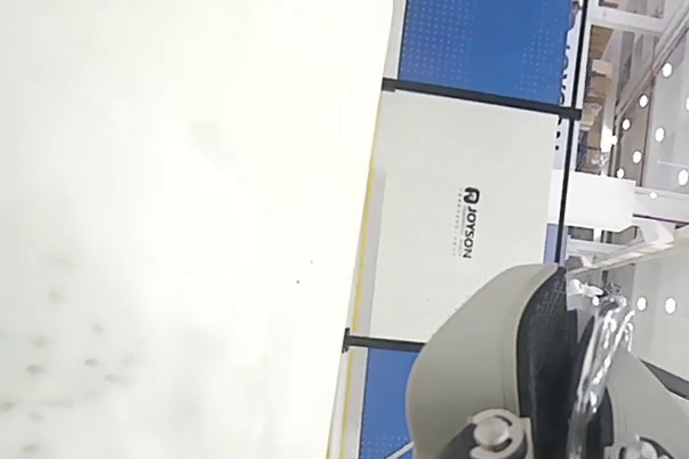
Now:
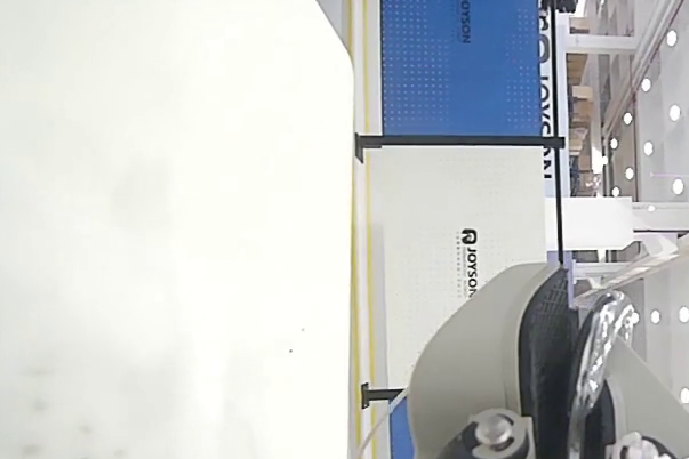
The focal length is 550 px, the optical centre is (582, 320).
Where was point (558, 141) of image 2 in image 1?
[574, 113]
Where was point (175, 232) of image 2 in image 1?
[206, 139]
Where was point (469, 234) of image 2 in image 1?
[471, 193]
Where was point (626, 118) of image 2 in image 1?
[642, 100]
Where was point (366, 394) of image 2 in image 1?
[347, 339]
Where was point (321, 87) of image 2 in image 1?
[360, 15]
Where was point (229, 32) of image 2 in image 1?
out of view
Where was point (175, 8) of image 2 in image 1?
out of view
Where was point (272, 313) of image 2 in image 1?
[285, 240]
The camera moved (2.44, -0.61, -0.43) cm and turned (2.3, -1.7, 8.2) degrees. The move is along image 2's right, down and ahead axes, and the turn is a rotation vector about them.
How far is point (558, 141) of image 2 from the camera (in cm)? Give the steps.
Same point in image 1: (574, 113)
Lens distortion: small
With the camera's turn undone = (574, 113) rotated by (-2.3, 1.7, -8.2) degrees = (563, 140)
Disparity in x = 563 - 558 = 5 px, too small to triangulate
Depth ≈ 306.9 cm
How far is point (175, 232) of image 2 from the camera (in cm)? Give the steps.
Same point in image 1: (206, 139)
Lens distortion: too large to triangulate
Depth ≈ 29.3 cm
